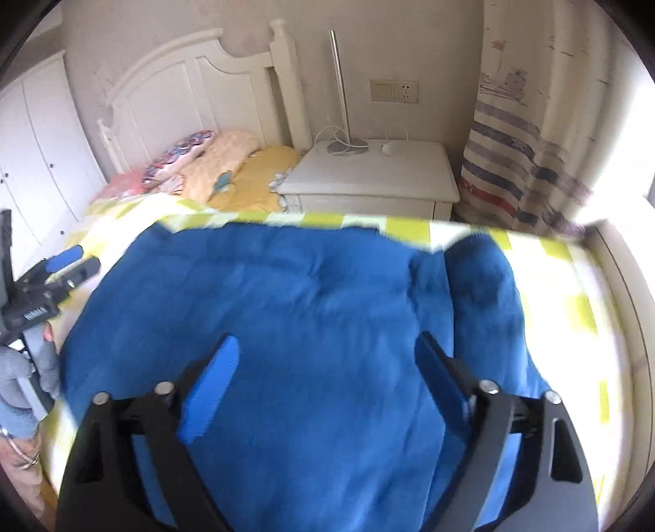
range to the lamp ... 28.7 inches.
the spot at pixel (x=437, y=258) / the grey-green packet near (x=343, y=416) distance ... Not in the image.
depth reading for the white nightstand ... 27.7 inches.
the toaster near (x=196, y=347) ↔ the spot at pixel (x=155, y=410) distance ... No toaster visible.
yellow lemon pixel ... No yellow lemon in view.
